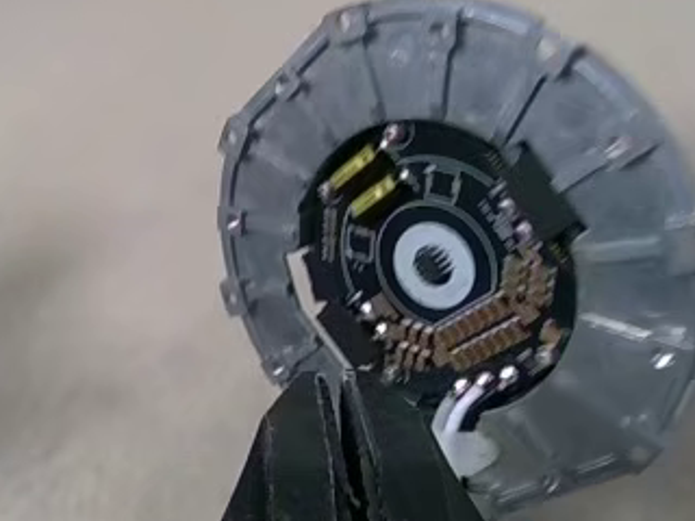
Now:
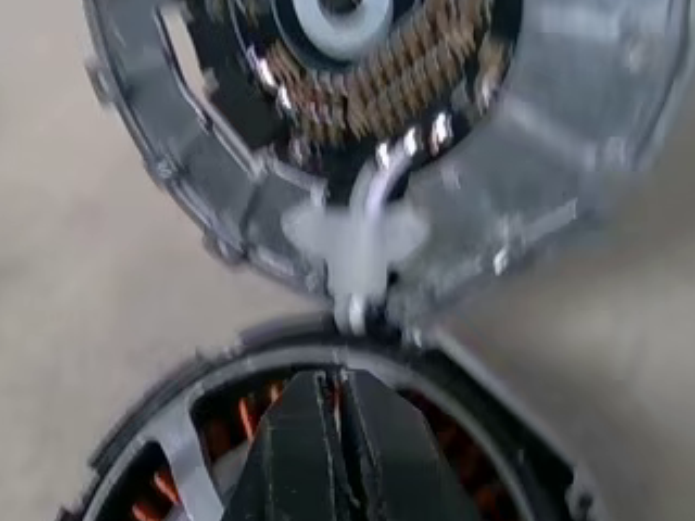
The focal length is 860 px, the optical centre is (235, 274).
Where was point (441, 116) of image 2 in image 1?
[510, 370]
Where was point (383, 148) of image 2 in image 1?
[461, 383]
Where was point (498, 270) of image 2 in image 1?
[550, 491]
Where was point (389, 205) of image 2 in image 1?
[464, 429]
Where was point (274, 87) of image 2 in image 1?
[374, 324]
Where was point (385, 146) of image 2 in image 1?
[463, 382]
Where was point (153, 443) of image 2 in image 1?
out of view
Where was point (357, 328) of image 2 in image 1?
out of view
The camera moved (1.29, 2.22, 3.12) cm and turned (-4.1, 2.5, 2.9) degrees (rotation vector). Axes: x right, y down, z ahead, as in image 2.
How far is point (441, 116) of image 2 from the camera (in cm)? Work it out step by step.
Same point in image 1: (510, 370)
Lens distortion: small
Corrected for the turn = (510, 370) rotated by (4.1, -2.5, -2.9) degrees = (471, 294)
Disparity in y = 294 - 116 = 178 px
Pixels from centre = 294 - 274 = 20 px
Depth = (focal length × move down - pixels from centre × move ahead) / disparity = (860 × 2.22 - 20 × 3.12) / 178 = (1909.2 - 62.4) / 178 = 1846.8 / 178 = 10.4 cm
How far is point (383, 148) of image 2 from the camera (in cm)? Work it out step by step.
Same point in image 1: (461, 383)
Lens distortion: small
Corrected for the turn = (461, 383) rotated by (4.1, -2.5, -2.9) degrees = (424, 310)
Disparity in y = 310 - 148 = 162 px
Pixels from centre = 310 - 274 = 36 px
Depth = (focal length × move down - pixels from centre × move ahead) / disparity = (860 × 2.22 - 36 × 3.12) / 162 = (1909.2 - 112.32) / 162 = 1796.88 / 162 = 11.1 cm
